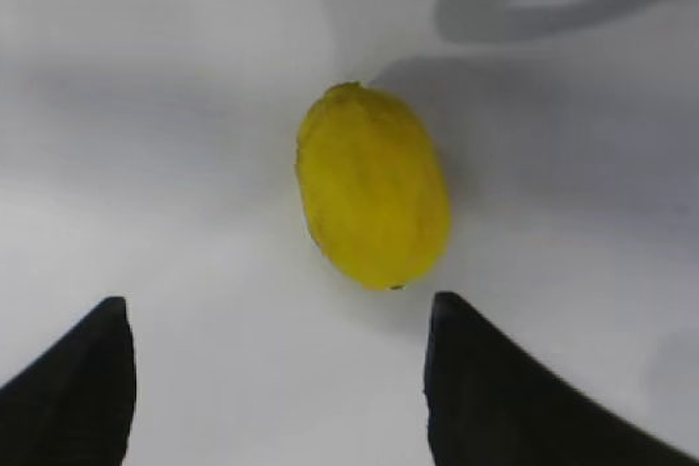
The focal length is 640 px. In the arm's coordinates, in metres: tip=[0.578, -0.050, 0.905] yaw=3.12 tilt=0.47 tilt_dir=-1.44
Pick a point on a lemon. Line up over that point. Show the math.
Lemon: at (377, 208)
Spot straight below the gripper: (295, 281)
Error right in the image ≈ 0.026 m
Error up in the image ≈ 0.027 m
Image right, in the arm's axes = (cos(yaw), sin(yaw)) = (cos(3.12), sin(3.12)) = (-1.000, 0.022)
Image up, in the arm's axes = (-sin(yaw), cos(yaw)) = (-0.022, -1.000)
Move = error right × image right + error up × image up = 0.026 × (-1.000, 0.022) + 0.027 × (-0.022, -1.000) = (-0.027, -0.026) m
Target = tip + move = (0.578, -0.050) + (-0.027, -0.026) = (0.551, -0.076) m
Distance to move = √((-0.027)² + (-0.026)²) = 0.037 m
Lined up before the move (within 0.02 m)? 0.037 ≥ 0.02, so no
